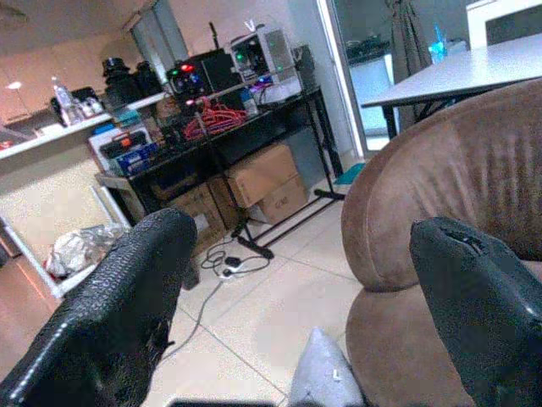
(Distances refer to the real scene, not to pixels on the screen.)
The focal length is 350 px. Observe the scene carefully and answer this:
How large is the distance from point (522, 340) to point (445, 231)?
0.109 ft

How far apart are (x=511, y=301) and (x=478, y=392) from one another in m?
0.027

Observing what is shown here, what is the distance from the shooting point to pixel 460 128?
2.662 feet

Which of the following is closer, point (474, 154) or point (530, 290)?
point (530, 290)

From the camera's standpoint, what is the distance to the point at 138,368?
6.9 cm

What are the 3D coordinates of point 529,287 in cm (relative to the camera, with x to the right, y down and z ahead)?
(4.6, 1.5, 6.1)

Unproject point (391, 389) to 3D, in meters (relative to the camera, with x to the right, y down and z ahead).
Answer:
(0.210, 0.333, 0.614)

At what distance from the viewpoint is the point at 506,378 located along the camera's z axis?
6.6 centimetres

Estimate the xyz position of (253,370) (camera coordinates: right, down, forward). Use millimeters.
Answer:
(-75, 604, 1249)

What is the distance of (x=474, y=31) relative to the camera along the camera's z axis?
1.420 metres

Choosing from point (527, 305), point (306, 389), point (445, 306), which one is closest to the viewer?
point (527, 305)

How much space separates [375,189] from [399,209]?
72 mm

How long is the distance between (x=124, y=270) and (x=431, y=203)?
844 millimetres

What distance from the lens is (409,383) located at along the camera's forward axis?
60.1 cm

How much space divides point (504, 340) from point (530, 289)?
0.035 ft

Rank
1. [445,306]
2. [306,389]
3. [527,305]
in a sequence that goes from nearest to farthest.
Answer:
1. [527,305]
2. [445,306]
3. [306,389]

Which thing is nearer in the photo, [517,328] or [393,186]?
[517,328]

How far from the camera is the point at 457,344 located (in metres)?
0.080

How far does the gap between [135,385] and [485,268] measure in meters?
0.074

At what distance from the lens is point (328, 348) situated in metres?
0.763

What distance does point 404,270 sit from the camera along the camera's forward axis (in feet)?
2.668

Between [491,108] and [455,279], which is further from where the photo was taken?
[491,108]

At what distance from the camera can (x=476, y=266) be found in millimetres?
70
